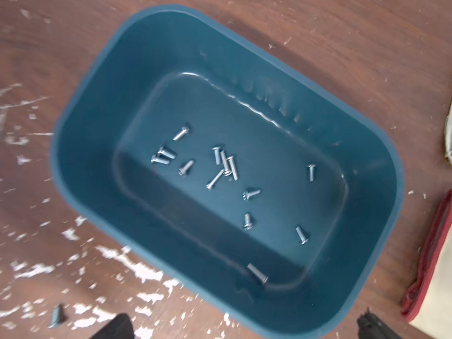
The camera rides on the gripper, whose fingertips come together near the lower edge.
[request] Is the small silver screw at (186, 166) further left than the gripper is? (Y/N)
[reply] Y
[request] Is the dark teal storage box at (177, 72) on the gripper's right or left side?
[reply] Left
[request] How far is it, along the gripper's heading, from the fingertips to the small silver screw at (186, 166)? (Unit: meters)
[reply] 0.154 m
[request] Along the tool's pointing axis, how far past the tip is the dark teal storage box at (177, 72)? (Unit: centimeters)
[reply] 19.9 cm
